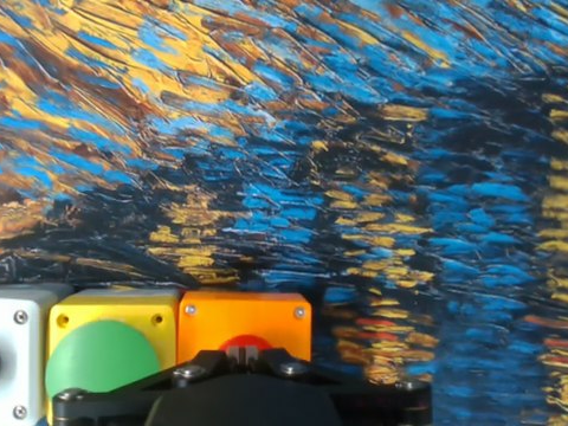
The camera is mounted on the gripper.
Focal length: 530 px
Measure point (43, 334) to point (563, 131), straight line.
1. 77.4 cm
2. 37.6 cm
2
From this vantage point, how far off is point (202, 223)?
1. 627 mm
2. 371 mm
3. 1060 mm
2
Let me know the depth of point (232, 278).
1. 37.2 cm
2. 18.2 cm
1
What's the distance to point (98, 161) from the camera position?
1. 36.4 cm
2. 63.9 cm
1
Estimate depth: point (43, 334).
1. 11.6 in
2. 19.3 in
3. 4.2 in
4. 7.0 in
1
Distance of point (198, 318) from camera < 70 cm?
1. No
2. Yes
2
